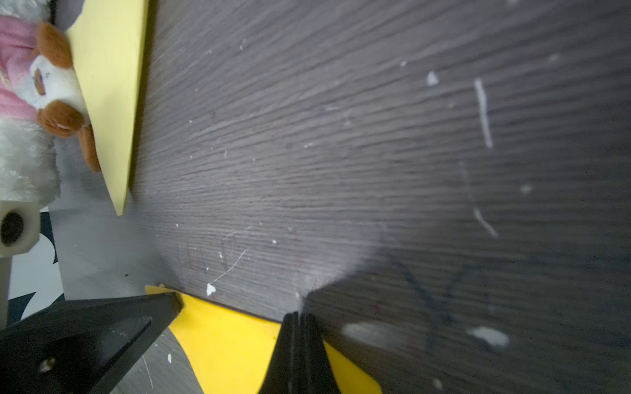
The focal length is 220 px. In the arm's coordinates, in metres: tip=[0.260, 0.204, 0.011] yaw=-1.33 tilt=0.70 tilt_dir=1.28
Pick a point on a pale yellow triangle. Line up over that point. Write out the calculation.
Pale yellow triangle: at (109, 86)
Spot straight below the gripper: (311, 318)
Gap right in the image ≈ -0.173 m
Gap up in the image ≈ 0.119 m
Image right, in the arm's axes = (cos(yaw), sin(yaw)) = (cos(-1.33), sin(-1.33)) = (0.238, -0.971)
Image up, in the arm's axes = (-sin(yaw), cos(yaw)) = (0.971, 0.238)
Move = gap right × image right + gap up × image up = -0.173 × (0.238, -0.971) + 0.119 × (0.971, 0.238) = (0.074, 0.196) m
Goal = tip + move = (0.260, 0.204) + (0.074, 0.196) = (0.334, 0.400) m
Length of the move = √(0.074² + 0.196²) = 0.210 m
Lined up already (within 0.02 m)? 0.210 ≥ 0.02, so no
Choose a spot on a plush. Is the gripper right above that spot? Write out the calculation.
Plush: at (58, 92)
Spot straight below the gripper: (311, 318)
Gap right in the image ≈ -0.229 m
Gap up in the image ≈ 0.119 m
Image right, in the arm's axes = (cos(yaw), sin(yaw)) = (cos(-1.33), sin(-1.33)) = (0.238, -0.971)
Image up, in the arm's axes = (-sin(yaw), cos(yaw)) = (0.971, 0.238)
Move = gap right × image right + gap up × image up = -0.229 × (0.238, -0.971) + 0.119 × (0.971, 0.238) = (0.061, 0.251) m
Goal = tip + move = (0.260, 0.204) + (0.061, 0.251) = (0.321, 0.455) m
Length of the move = √(0.061² + 0.251²) = 0.258 m
Lined up (within 0.02 m)? 0.258 ≥ 0.02, so no
